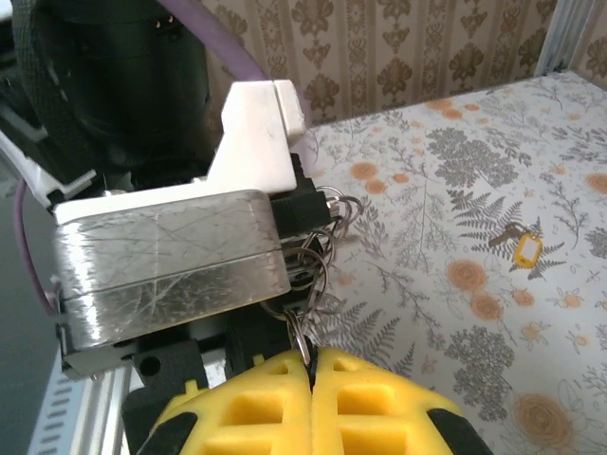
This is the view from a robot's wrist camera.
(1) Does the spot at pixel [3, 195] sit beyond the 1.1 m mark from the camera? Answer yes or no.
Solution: no
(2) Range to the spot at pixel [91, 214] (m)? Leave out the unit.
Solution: 0.067
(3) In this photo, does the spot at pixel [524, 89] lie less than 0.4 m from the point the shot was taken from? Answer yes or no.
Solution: no
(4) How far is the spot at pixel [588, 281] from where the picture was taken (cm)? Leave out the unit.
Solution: 37.4
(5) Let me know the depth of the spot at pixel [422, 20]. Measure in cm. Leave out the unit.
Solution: 63.2
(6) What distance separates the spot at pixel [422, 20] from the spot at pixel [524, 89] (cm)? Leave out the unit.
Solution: 21.5
